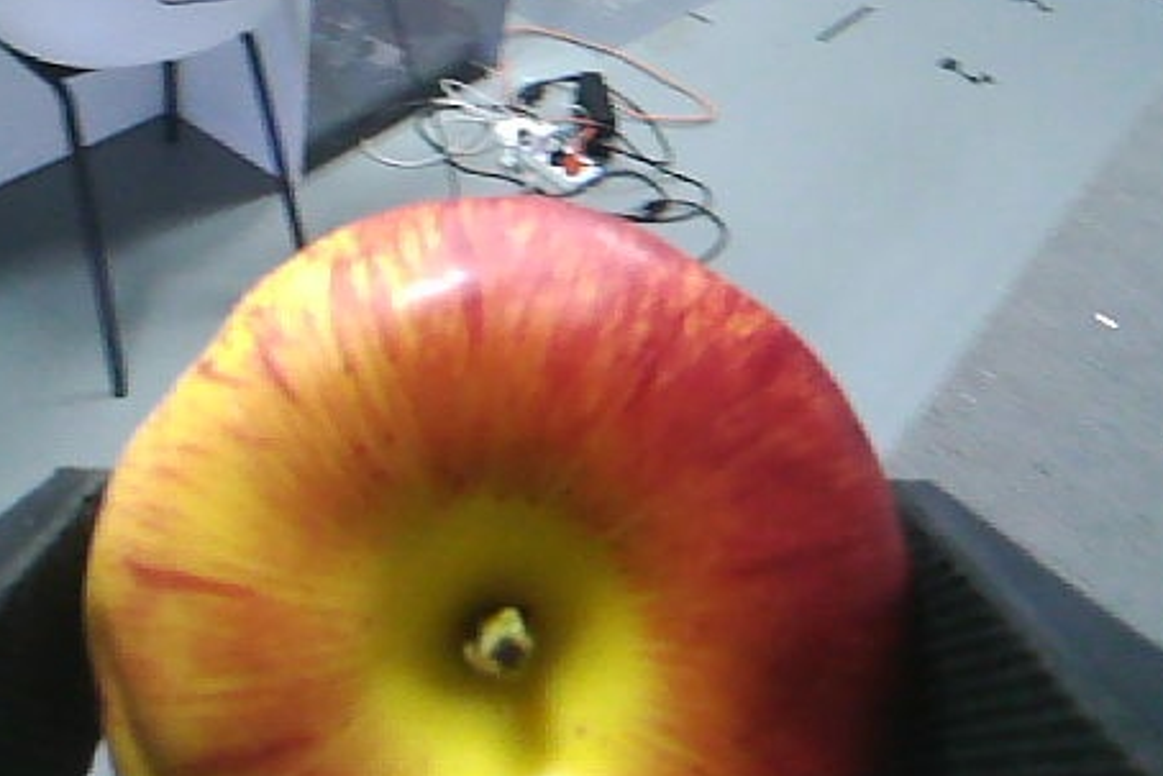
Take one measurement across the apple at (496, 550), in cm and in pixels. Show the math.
Physical size ≈ 6.5 cm
Opposite edges: (93, 550), (902, 550)
Size in the image = 902 − 93 = 809 px
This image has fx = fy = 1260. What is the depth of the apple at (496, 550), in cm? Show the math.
Distance = focal length × physical size / size in the image = 1260 × 6.5 / 809 = 10.1 cm
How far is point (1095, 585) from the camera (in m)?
0.69
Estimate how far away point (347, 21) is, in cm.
215.3
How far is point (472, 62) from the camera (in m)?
2.56
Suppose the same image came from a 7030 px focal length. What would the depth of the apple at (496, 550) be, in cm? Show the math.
Distance = focal length × physical size / size in the image = 7030 × 6.5 / 809 = 56.5 cm
